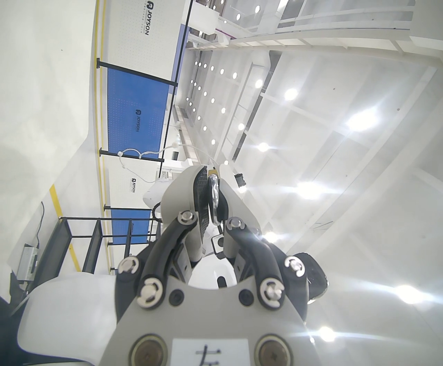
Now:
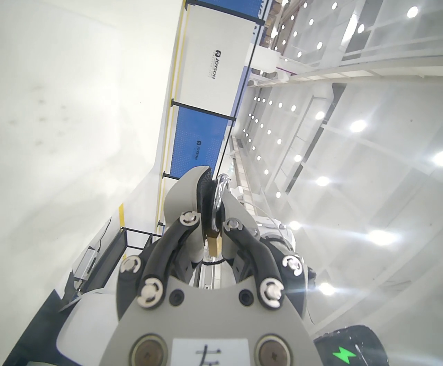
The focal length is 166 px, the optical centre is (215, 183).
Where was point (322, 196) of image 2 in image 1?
[263, 161]
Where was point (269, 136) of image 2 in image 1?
[213, 105]
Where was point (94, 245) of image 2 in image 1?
[31, 241]
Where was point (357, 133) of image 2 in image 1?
[290, 101]
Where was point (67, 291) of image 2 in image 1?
[13, 294]
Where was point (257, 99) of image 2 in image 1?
[198, 64]
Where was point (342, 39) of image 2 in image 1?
[279, 4]
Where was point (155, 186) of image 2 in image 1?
[93, 166]
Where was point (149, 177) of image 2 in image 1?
[83, 155]
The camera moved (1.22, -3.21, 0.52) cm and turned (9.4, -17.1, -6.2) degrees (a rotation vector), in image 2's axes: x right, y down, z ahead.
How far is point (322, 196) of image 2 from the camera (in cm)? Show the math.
Same point in image 1: (263, 161)
Lens distortion: small
With the camera's turn undone = (263, 161) rotated by (-9.4, 17.1, 6.2) degrees = (324, 196)
Parallax in x = 324 - 322 = 2 px, too small to triangulate
Estimated depth ≈ 760.7 cm
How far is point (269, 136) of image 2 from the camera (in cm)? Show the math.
Same point in image 1: (213, 105)
Lens distortion: small
With the camera's turn undone = (213, 105) rotated by (-9.4, 17.1, 6.2) degrees = (270, 136)
Parallax in x = 270 - 269 = 1 px, too small to triangulate
Estimated depth ≈ 1172.4 cm
